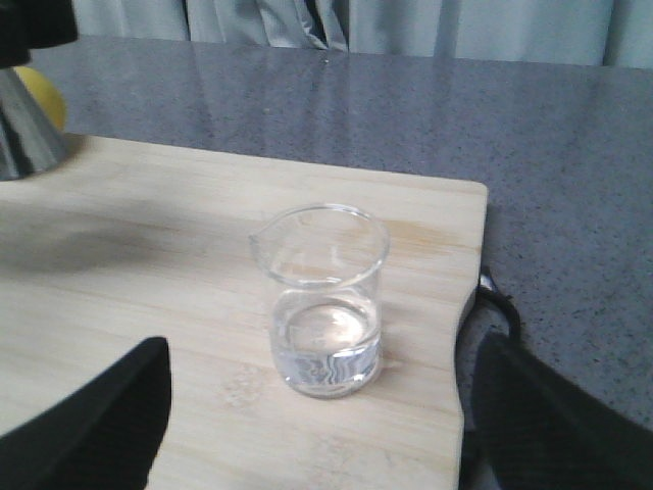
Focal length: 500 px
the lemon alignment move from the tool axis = Left 8 inches, up 1 inch.
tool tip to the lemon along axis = 11 inches.
